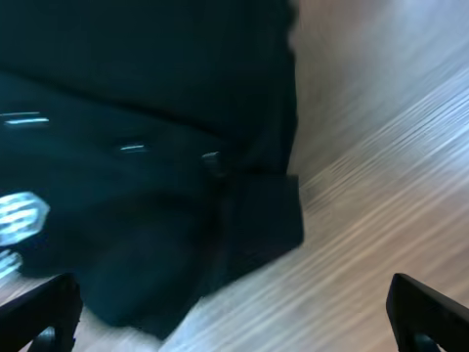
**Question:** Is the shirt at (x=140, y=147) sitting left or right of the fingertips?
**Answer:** left

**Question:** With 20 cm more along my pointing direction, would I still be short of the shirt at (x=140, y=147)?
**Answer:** Nope

